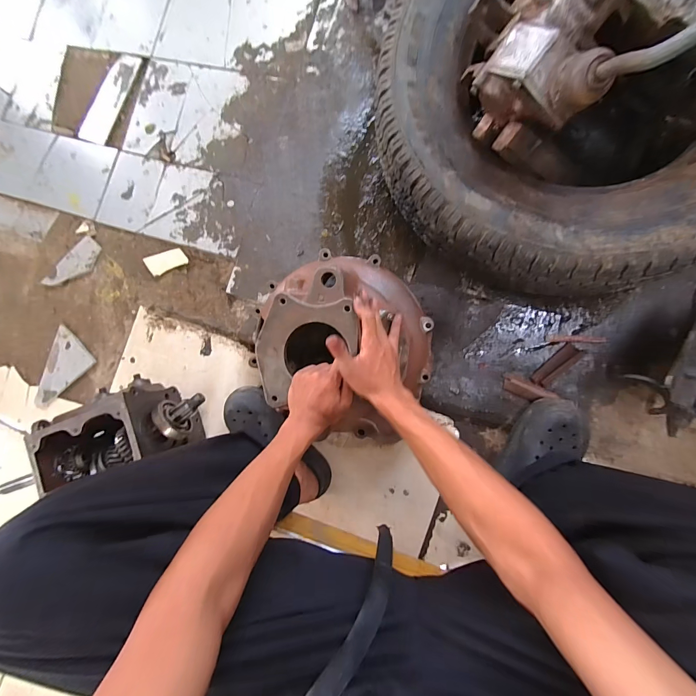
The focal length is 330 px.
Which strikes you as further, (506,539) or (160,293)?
(160,293)

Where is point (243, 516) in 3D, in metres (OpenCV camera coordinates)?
(-0.105, 0.169, 0.335)

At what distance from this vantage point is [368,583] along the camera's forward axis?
1.237ft

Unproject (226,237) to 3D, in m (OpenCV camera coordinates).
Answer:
(-0.282, -0.255, 0.770)

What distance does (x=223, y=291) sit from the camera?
0.779m

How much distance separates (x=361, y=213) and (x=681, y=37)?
0.503m

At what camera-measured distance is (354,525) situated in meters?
0.699

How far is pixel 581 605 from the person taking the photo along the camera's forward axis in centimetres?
25.9

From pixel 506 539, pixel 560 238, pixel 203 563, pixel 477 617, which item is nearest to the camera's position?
pixel 203 563

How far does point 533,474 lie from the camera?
21.24 inches

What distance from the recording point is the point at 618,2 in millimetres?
435

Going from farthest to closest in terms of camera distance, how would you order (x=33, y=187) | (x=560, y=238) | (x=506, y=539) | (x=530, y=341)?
(x=33, y=187)
(x=530, y=341)
(x=560, y=238)
(x=506, y=539)

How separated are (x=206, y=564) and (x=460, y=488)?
265 millimetres

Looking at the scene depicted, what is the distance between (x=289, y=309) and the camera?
0.521m

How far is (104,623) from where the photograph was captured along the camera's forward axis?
29.1 cm

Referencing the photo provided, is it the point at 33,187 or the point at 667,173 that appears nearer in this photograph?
the point at 667,173

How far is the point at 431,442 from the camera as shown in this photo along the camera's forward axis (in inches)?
16.09

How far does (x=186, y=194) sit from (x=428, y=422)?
0.771 metres

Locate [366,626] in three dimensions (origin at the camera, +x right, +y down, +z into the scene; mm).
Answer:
(18, 280, 336)

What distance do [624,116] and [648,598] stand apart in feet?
2.471

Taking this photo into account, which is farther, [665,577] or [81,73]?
[81,73]

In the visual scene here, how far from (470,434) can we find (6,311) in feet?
3.850

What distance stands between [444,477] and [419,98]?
0.582 m
